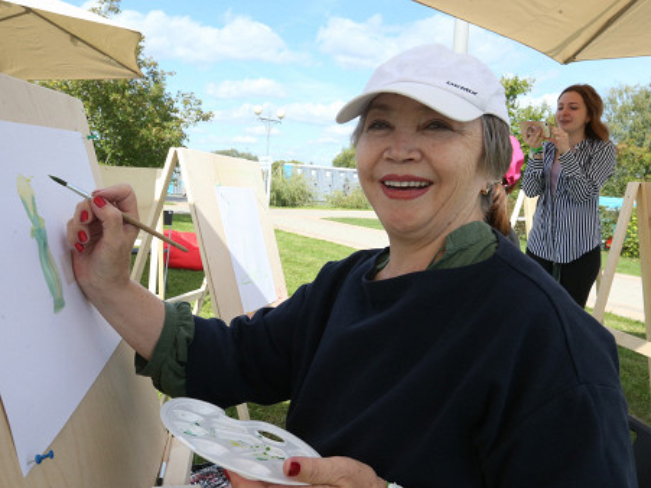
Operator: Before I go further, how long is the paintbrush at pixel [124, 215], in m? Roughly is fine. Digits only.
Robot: 0.20
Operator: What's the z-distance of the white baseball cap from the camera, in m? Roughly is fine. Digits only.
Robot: 0.85
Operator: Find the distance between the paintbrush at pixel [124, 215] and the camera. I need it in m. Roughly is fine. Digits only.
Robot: 0.90
